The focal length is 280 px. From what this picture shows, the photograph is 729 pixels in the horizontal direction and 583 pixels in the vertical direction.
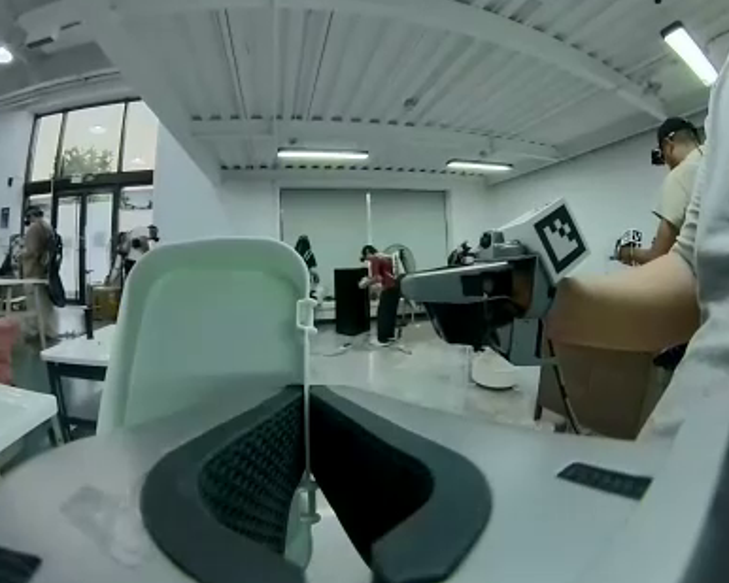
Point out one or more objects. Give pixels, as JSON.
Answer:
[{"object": "soap dish", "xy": [204, 327]}]

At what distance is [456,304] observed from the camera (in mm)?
316

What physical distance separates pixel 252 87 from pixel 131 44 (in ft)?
4.044

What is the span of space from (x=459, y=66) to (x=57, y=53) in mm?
7162

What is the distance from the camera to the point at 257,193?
451.1 centimetres

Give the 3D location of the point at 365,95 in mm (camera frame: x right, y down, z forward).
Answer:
(88, -1959, 2502)

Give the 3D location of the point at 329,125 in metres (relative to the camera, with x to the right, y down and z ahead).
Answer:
(-0.351, -1.967, 3.031)

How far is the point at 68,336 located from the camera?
2.284m

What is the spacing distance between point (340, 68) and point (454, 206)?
420.6cm

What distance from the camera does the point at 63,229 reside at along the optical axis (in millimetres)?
3633

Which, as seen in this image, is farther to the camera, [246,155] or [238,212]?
[238,212]

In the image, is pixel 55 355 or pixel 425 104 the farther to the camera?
pixel 425 104

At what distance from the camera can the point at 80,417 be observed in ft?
3.014

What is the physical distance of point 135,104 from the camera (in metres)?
3.740

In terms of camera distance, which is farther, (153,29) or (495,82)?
(495,82)

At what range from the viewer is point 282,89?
7.298 ft

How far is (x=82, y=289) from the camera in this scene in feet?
12.733

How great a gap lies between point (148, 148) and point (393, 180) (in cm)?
484.5
